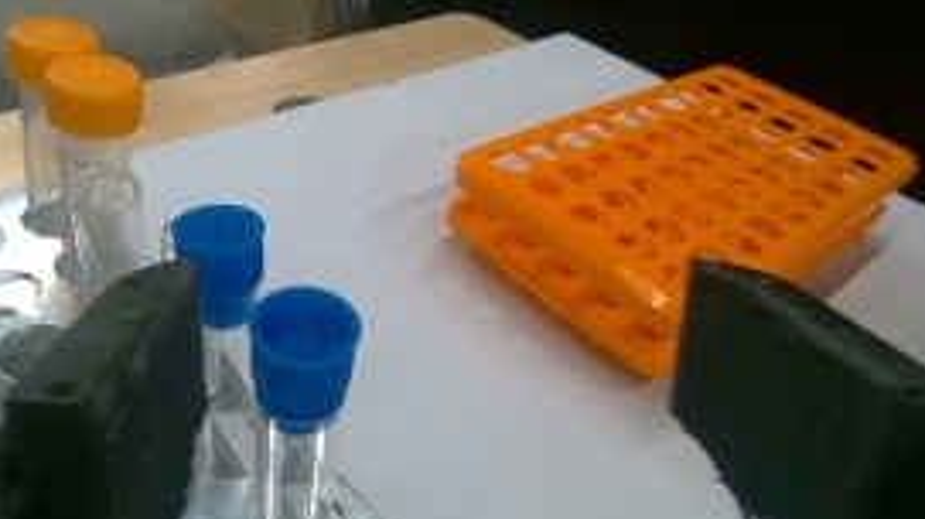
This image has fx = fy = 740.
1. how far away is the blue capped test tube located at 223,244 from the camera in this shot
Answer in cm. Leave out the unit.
13.4
